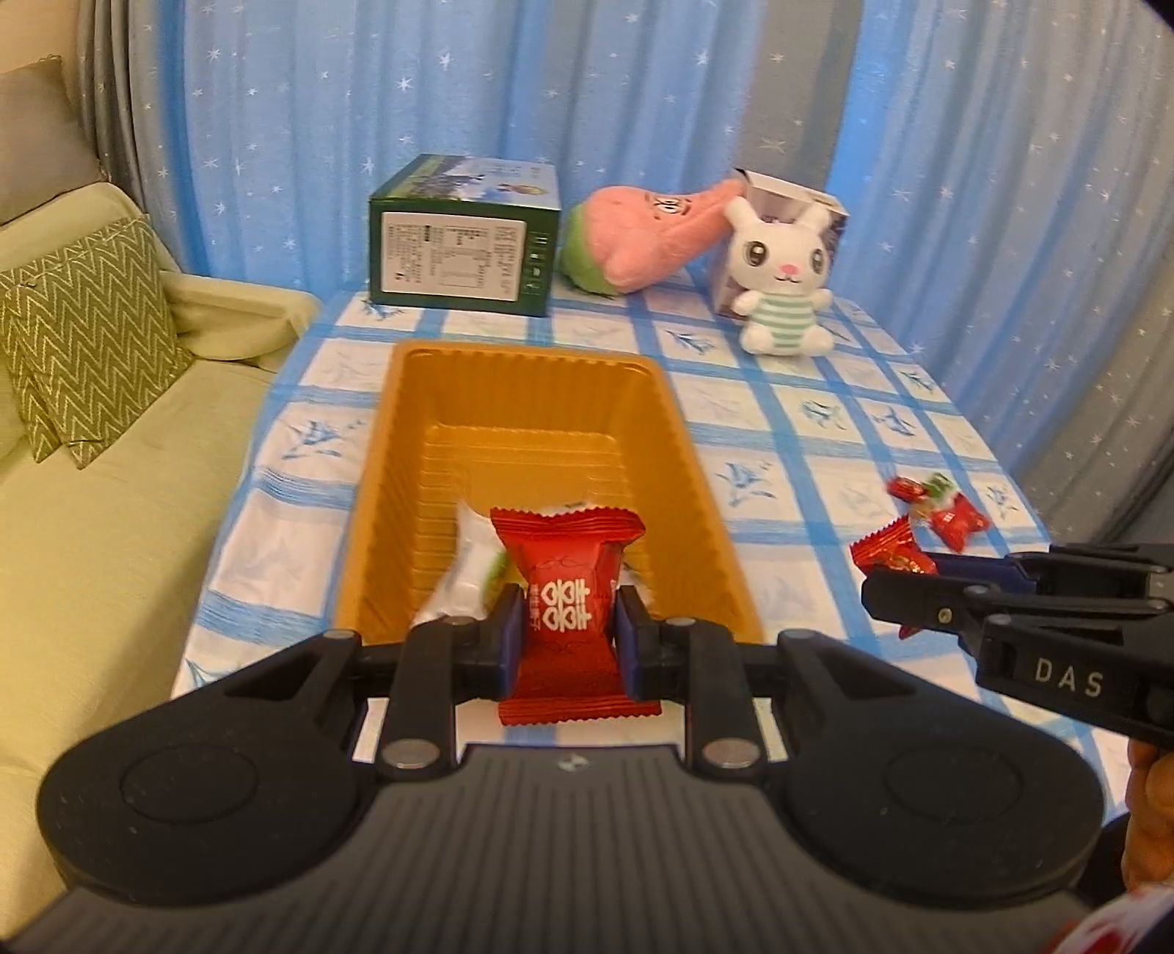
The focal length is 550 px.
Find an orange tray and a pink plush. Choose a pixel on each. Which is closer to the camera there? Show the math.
Orange tray: pixel (486, 425), depth ≈ 44.4 cm
Pink plush: pixel (629, 236), depth ≈ 59.6 cm
Comparison: 44.4 < 59.6
Answer: orange tray
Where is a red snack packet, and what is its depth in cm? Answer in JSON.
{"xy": [569, 555], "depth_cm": 14.6}
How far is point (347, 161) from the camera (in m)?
0.86
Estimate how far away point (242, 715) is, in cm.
6.1
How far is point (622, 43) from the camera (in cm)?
65.4
